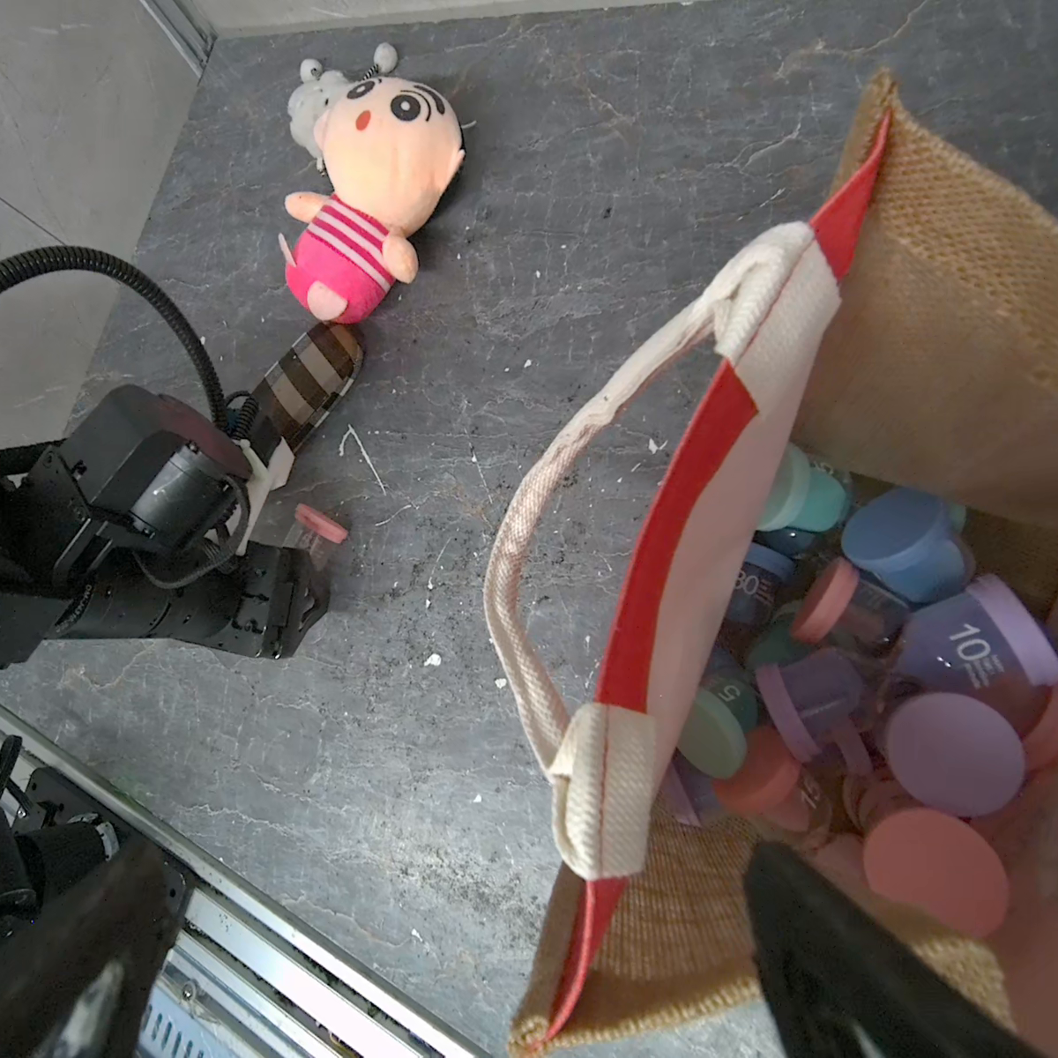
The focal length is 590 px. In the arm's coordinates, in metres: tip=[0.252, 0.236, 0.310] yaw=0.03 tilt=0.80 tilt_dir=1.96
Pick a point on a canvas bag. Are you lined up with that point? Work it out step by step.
Canvas bag: pixel (949, 301)
Going straight down, the gripper lands at: (554, 810)
Offset right in the picture ≈ 0.112 m
Offset up in the picture ≈ 0.126 m
Picture right, in the arm's axes = (cos(yaw), sin(yaw)) = (cos(0.03), sin(0.03)) = (1.000, 0.030)
Picture up, in the arm's axes = (-sin(yaw), cos(yaw)) = (-0.030, 1.000)
Move = offset right × picture right + offset up × picture up = 0.112 × (1.000, 0.030) + 0.126 × (-0.030, 1.000) = (0.108, 0.129) m
Goal = tip + move = (0.252, 0.236) + (0.108, 0.129) = (0.360, 0.365) m
Distance to move = √(0.108² + 0.129²) = 0.168 m
Lined up (within 0.02 m)? 0.168 ≥ 0.02, so no
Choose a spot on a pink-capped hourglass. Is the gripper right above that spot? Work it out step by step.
Pink-capped hourglass: pixel (324, 527)
Going straight down, the gripper lands at: (554, 810)
Offset right in the picture ≈ -0.225 m
Offset up in the picture ≈ 0.149 m
Picture right, in the arm's axes = (cos(yaw), sin(yaw)) = (cos(0.03), sin(0.03)) = (1.000, 0.030)
Picture up, in the arm's axes = (-sin(yaw), cos(yaw)) = (-0.030, 1.000)
Move = offset right × picture right + offset up × picture up = -0.225 × (1.000, 0.030) + 0.149 × (-0.030, 1.000) = (-0.229, 0.142) m
Goal = tip + move = (0.252, 0.236) + (-0.229, 0.142) = (0.023, 0.378) m
Distance to move = √((-0.229)² + 0.142²) = 0.269 m
Lined up (within 0.02 m)? 0.269 ≥ 0.02, so no
